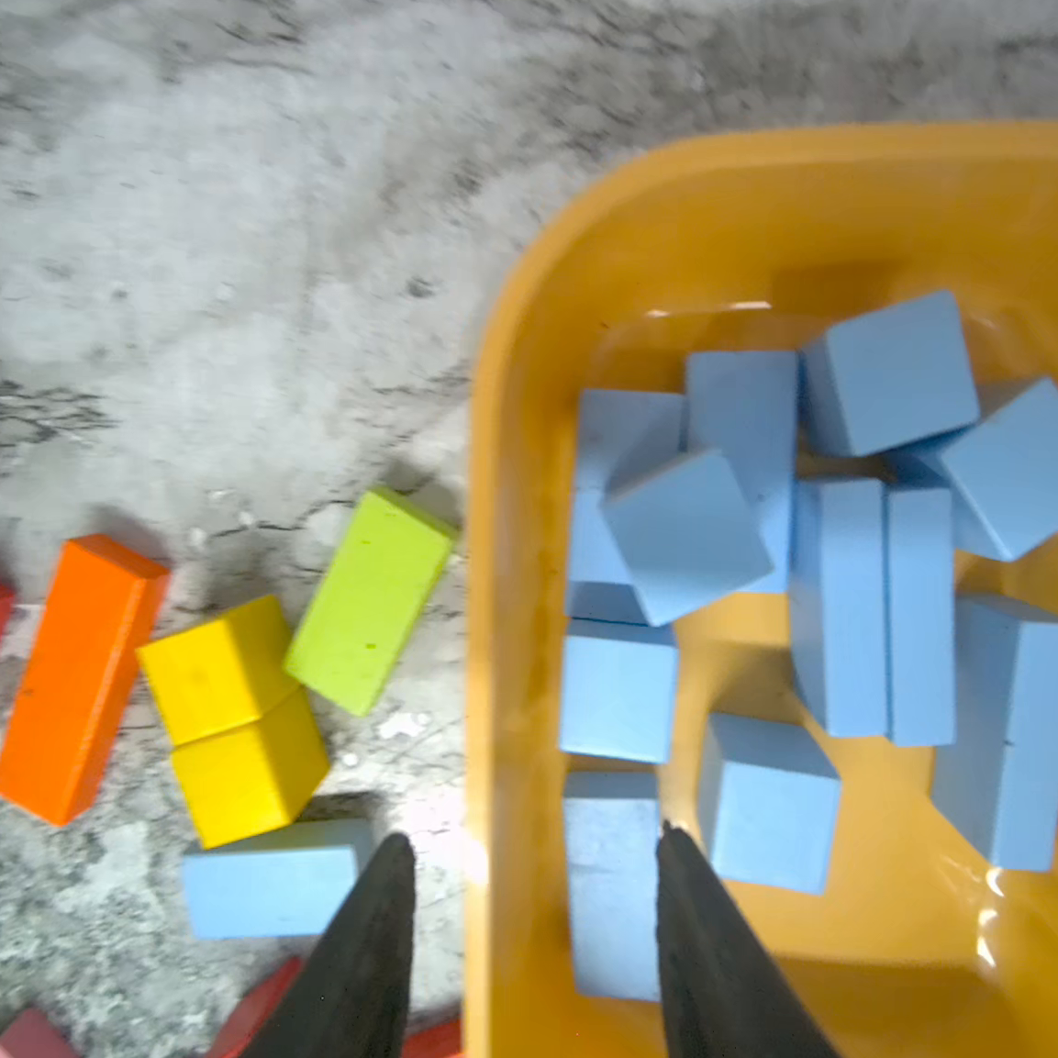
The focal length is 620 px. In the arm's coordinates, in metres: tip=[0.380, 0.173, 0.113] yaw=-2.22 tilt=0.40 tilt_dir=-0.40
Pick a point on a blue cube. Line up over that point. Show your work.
Blue cube: pixel (618, 666)
Going straight down, the gripper lands at: (567, 707)
Offset right in the picture ≈ 0.013 m
Offset up in the picture ≈ 0.011 m
Picture right, in the arm's axes = (cos(yaw), sin(yaw)) = (cos(-2.22), sin(-2.22)) = (-0.605, -0.797)
Picture up, in the arm's axes = (-sin(yaw), cos(yaw)) = (0.797, -0.605)
Move = offset right * picture right + offset up * picture up = 0.013 * (-0.605, -0.797) + 0.011 * (0.797, -0.605) = (0.001, -0.017) m
Target = tip + move = (0.380, 0.173) + (0.001, -0.017) = (0.381, 0.156) m
Distance to move = sqrt(0.001^2 + (-0.017)^2) = 0.017 m
Lined up already (within 0.02 m)? 0.017 < 0.02, so yes
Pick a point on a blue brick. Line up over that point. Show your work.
Blue brick: pixel (771, 781)
Going straight down, the gripper lands at: (567, 707)
Offset right in the picture ≈ 0.053 m
Offset up in the picture ≈ -0.016 m
Picture right, in the arm's axes = (cos(yaw), sin(yaw)) = (cos(-2.22), sin(-2.22)) = (-0.605, -0.797)
Picture up, in the arm's axes = (-sin(yaw), cos(yaw)) = (0.797, -0.605)
Move = offset right * picture right + offset up * picture up = 0.053 * (-0.605, -0.797) + (-0.016) * (0.797, -0.605) = (-0.045, -0.033) m
Target = tip + move = (0.380, 0.173) + (-0.045, -0.033) = (0.335, 0.140) m
Distance to move = sqrt((-0.045)^2 + (-0.033)^2) = 0.056 m
Lined up already (within 0.02 m)? 0.056 >= 0.02, so no
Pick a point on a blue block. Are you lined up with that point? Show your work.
Blue block: pixel (886, 368)
Going straight down, the gripper lands at: (567, 707)
Offset right in the picture ≈ 0.075 m
Offset up in the picture ≈ 0.081 m
Picture right, in the arm's axes = (cos(yaw), sin(yaw)) = (cos(-2.22), sin(-2.22)) = (-0.605, -0.797)
Picture up, in the arm's axes = (-sin(yaw), cos(yaw)) = (0.797, -0.605)
Move = offset right * picture right + offset up * picture up = 0.075 * (-0.605, -0.797) + 0.081 * (0.797, -0.605) = (0.019, -0.109) m
Target = tip + move = (0.380, 0.173) + (0.019, -0.109) = (0.399, 0.064) m
Distance to move = sqrt(0.019^2 + (-0.109)^2) = 0.111 m
Lined up (within 0.02 m)? 0.111 >= 0.02, so no
